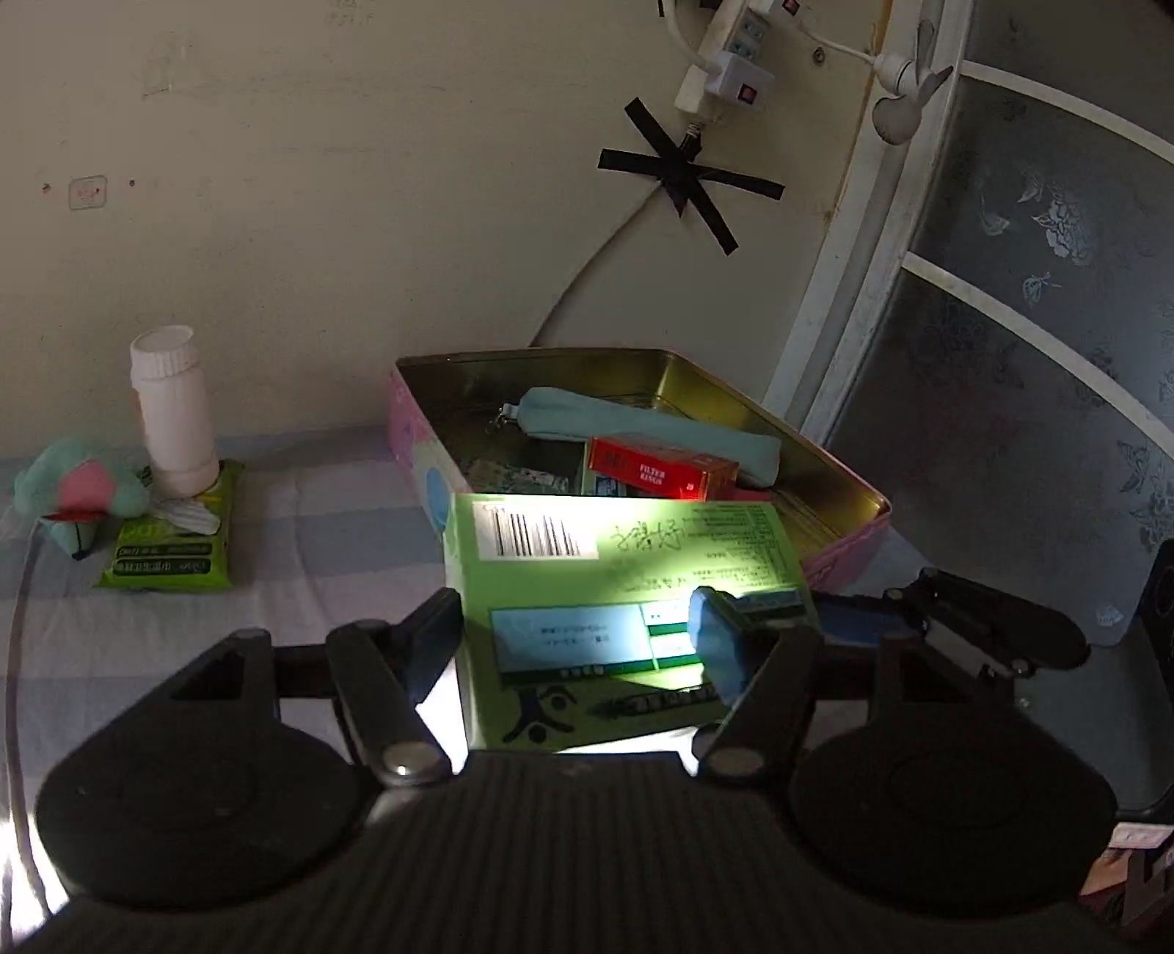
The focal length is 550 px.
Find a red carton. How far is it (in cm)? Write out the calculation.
Pixel: (658, 468)
Endpoints: (588, 450), (725, 487)
Span in the image = √((725 - 588)² + (487 - 450)²) = 142 px
True span ≈ 9.2 cm
Distance from the camera = focal length × true span / span in the image = 550 × 9.2 / 142 = 35.6 cm
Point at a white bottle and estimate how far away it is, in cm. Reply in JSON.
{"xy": [165, 359], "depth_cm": 24.1}
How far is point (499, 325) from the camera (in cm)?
46.7
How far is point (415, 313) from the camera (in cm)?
42.3
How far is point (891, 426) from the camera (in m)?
0.600
